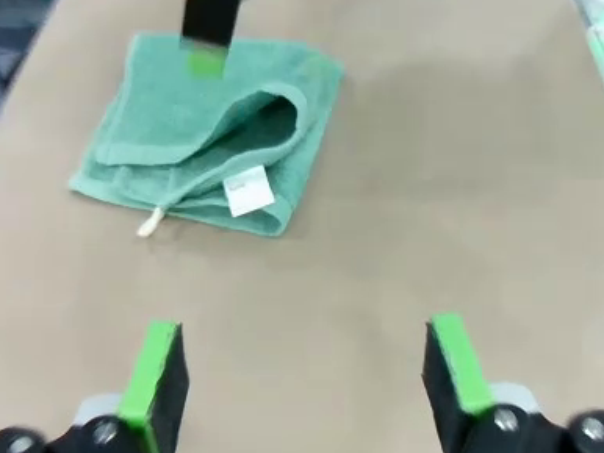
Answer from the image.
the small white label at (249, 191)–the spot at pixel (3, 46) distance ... 123.5 cm
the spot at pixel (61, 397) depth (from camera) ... 36.0 cm
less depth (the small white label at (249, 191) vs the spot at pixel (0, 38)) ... the small white label at (249, 191)
